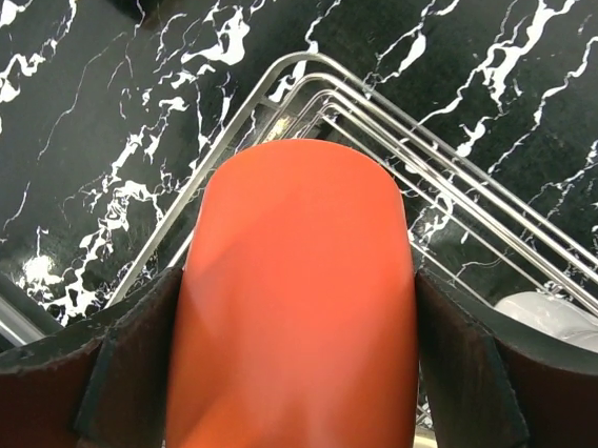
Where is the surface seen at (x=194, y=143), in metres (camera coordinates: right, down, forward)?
(-0.081, -0.062, 0.319)

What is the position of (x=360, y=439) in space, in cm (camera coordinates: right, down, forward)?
(1.4, 4.9, 9.2)

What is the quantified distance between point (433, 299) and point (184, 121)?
0.26 metres

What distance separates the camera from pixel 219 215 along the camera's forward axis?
0.416ft

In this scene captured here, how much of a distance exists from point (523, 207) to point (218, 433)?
10.40 inches

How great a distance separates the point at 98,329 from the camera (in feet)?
0.29

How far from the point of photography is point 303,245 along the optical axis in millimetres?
111

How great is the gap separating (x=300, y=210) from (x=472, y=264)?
0.720 ft

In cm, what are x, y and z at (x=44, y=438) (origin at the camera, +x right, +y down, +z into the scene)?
(-3.9, 3.2, 6.2)

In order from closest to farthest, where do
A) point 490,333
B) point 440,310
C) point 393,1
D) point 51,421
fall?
point 51,421 → point 490,333 → point 440,310 → point 393,1

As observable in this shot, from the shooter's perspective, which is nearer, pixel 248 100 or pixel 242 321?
pixel 242 321

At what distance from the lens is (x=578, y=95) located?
0.26m

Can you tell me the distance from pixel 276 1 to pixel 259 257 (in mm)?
244

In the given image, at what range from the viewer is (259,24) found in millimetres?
293

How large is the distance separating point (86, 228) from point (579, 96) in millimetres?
384

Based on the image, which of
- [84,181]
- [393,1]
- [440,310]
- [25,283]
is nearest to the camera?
[440,310]

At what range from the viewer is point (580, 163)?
270mm

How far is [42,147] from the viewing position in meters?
0.34

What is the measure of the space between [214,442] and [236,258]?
0.04 m

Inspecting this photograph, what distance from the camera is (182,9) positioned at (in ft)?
0.99

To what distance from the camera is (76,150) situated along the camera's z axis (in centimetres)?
34.0

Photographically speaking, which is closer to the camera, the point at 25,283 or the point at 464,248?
the point at 464,248

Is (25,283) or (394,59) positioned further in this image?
(25,283)
